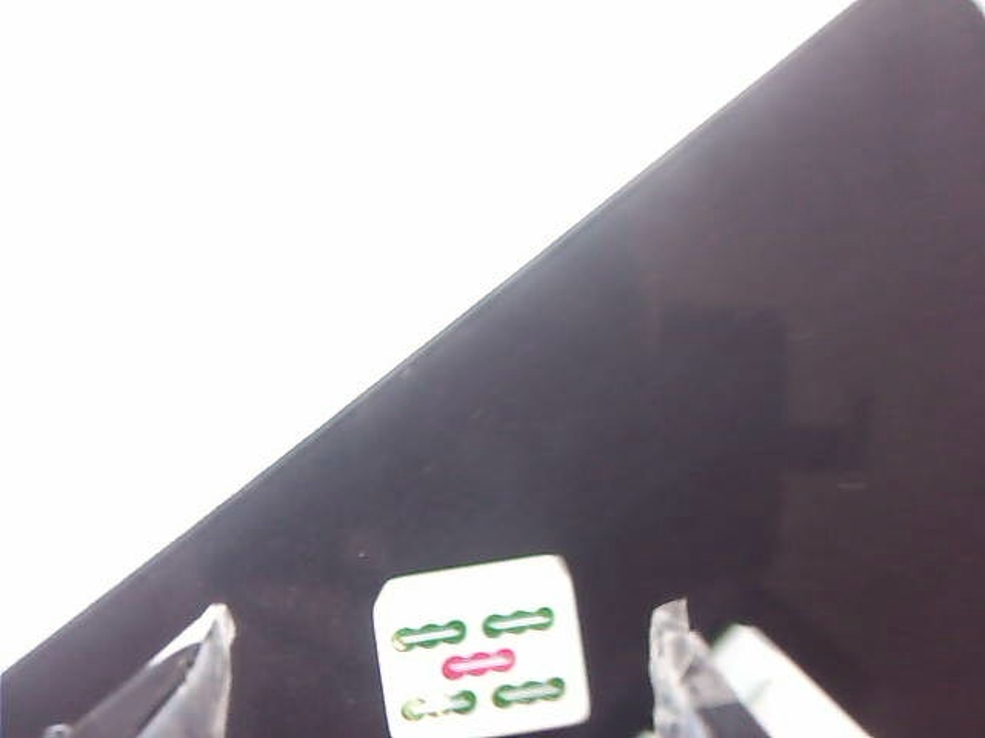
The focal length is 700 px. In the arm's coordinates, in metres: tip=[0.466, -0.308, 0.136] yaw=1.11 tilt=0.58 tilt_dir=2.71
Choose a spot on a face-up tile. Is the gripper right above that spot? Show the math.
Face-up tile: at (482, 666)
Where the gripper would land: (473, 540)
Gap right in the picture ≈ 0.004 m
Gap up in the picture ≈ -0.025 m
Picture right, in the arm's axes = (cos(yaw), sin(yaw)) = (cos(1.11), sin(1.11)) = (0.445, 0.896)
Picture up, in the arm's axes = (-sin(yaw), cos(yaw)) = (-0.896, 0.445)
Move = gap right · picture right + gap up · picture up = 0.004 · (0.445, 0.896) + (-0.025) · (-0.896, 0.445) = (0.024, -0.008) m
New position = tip + move = (0.466, -0.308) + (0.024, -0.008) = (0.490, -0.316) m
Length of the move = √(0.024² + (-0.008)²) = 0.025 m
Lined up (within 0.02 m)? 0.025 ≥ 0.02, so no
